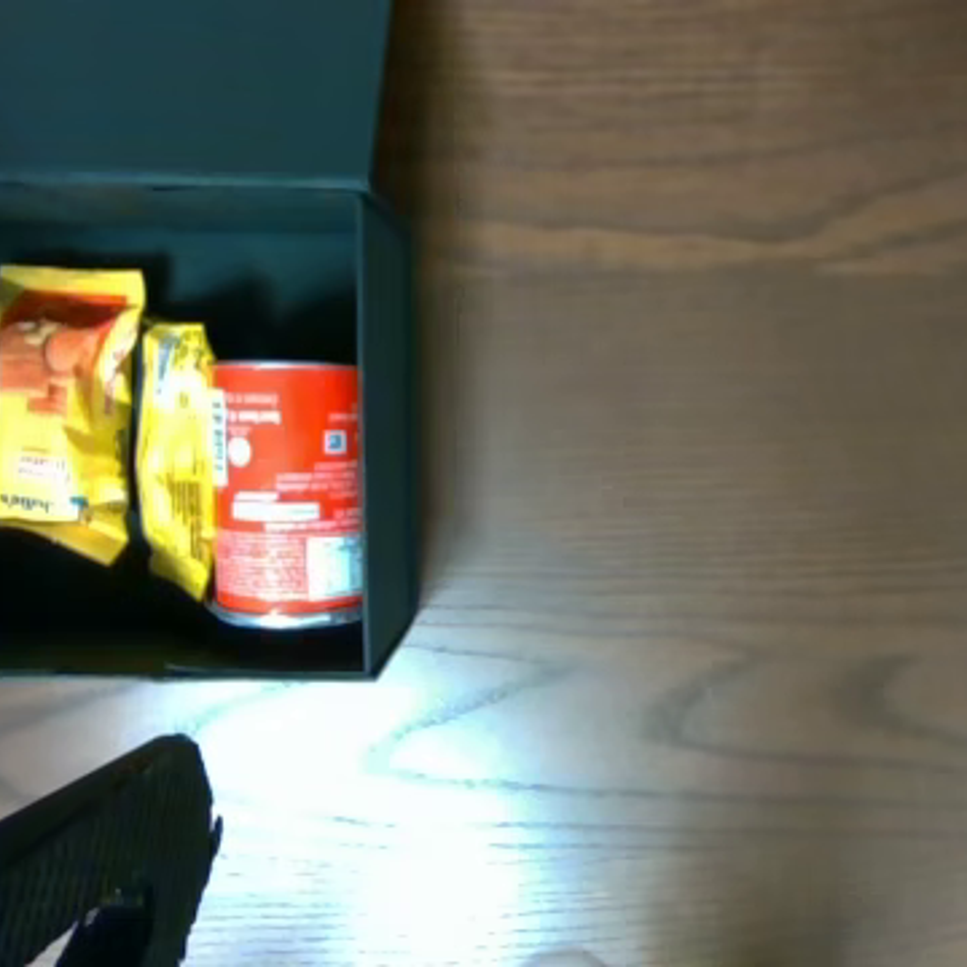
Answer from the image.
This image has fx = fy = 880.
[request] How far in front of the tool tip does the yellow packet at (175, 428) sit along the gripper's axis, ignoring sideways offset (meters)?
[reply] About 0.254 m.
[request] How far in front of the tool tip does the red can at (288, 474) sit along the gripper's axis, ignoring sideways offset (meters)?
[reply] About 0.231 m.
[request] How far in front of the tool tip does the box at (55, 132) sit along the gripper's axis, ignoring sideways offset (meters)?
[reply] About 0.247 m.
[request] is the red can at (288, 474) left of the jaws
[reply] Yes.
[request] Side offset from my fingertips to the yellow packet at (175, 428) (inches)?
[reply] 7.1 in to the left.
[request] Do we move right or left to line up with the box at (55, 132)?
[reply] Left.
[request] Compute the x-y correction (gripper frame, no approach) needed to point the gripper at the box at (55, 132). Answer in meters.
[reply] 0.196 m to the left, then 0.056 m up.
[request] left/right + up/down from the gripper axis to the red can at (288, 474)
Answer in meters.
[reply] 0.127 m to the left, then 0.065 m down.
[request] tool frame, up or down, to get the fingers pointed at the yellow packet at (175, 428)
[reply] Down.
